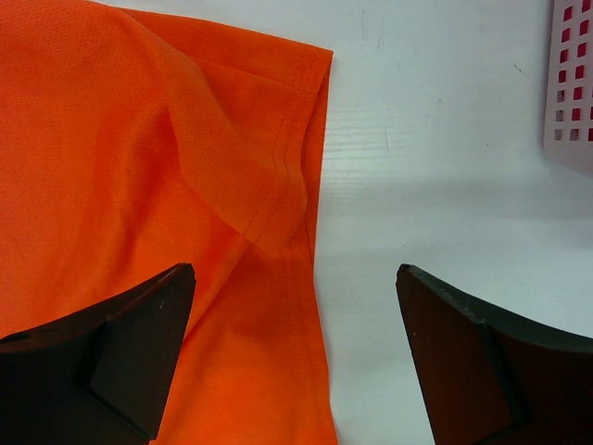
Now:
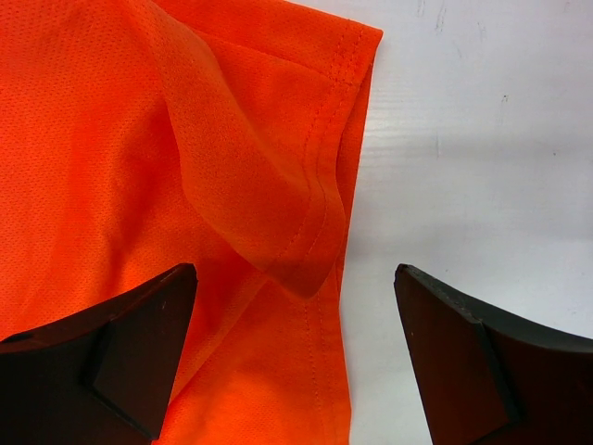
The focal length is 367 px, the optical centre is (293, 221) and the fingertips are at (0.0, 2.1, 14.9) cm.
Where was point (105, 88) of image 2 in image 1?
[122, 99]
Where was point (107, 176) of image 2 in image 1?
[123, 166]
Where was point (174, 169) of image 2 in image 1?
[175, 159]
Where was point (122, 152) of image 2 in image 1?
[135, 147]
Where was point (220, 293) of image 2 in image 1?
[211, 258]
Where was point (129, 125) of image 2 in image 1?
[140, 126]
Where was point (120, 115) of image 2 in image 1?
[134, 118]
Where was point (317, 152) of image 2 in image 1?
[284, 145]
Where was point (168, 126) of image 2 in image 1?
[169, 126]
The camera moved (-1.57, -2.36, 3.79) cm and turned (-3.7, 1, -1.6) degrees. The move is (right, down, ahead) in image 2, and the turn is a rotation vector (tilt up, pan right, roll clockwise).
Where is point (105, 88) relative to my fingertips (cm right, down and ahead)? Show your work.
Match in image 1: (122, 99)
Lens distortion: small
With the camera's turn undone = (122, 99) rotated by (3.7, -1, 1.6) degrees = (114, 66)
Parallax in y = 66 − 88 = -22 px
Pixels from centre = 66 − 221 = -155 px
Depth = (focal length × move down − pixels from centre × move ahead) ÷ parallax = (367 × (-2.36) − (-155) × 3.79) ÷ (-22) = (-866.12 − (-587.45)) ÷ (-22) = -278.67 ÷ (-22) = 12.7 cm
Right of the camera = (x − centre x) × depth ÷ focal length = (105 − 293) × 12.7 ÷ 367 = -6.5 cm
Down from the camera = (y − centre y) × depth ÷ focal length = (88 − 221) × 12.7 ÷ 367 = -4.6 cm
Offset = (right, down, depth) − fingertips = (-6.5, -4.6, 12.7) − (0.0, 2.1, 14.9) = (-6.5, -6.7, -2.2) cm
Between the fingers? no
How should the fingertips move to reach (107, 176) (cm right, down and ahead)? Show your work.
Match in image 1: (123, 166)
Lens distortion: small
With the camera's turn undone = (123, 166) rotated by (3.7, -1, 1.6) degrees = (115, 136)
Parallax in y = 136 − 176 = -40 px
Pixels from centre = 136 − 221 = -85 px
Depth = (focal length × move down − pixels from centre × move ahead) ÷ parallax = (367 × (-2.36) − (-85) × 3.79) ÷ (-40) = (-866.12 − (-322.15)) ÷ (-40) = -543.97 ÷ (-40) = 13.6 cm
Right of the camera = (x − centre x) × depth ÷ focal length = (107 − 293) × 13.6 ÷ 367 = -6.9 cm
Down from the camera = (y − centre y) × depth ÷ focal length = (176 − 221) × 13.6 ÷ 367 = -1.7 cm
Offset = (right, down, depth) − fingertips = (-6.9, -1.7, 13.6) − (0.0, 2.1, 14.9) = (-6.9, -3.8, -1.3) cm
Between the fingers? no
